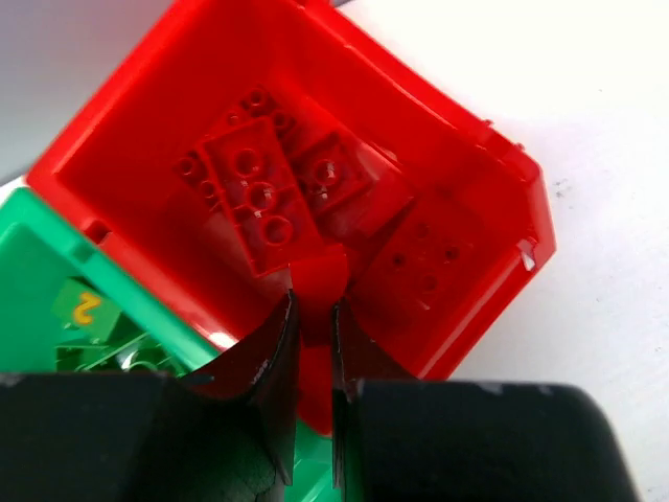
> What distance is the point at (628, 19) from the camera at? (Unit: centimeters)
21.8 centimetres
> Which is closer: the point at (252, 49), the point at (285, 458)?
The point at (285, 458)
> Let me know the depth of the point at (599, 316). (Unit: centimeters)
21.4 centimetres
> How far into the scene is the point at (221, 300), counting from the camera? (Unit: centimeters)
15.5 centimetres
> Determine whether the point at (180, 205) is positioned farther from the camera than the point at (200, 438). Return a boolean.
True
> Estimate the real-world distance between the point at (180, 205) and the point at (221, 300). (Unit: centimeters)
7.0 centimetres
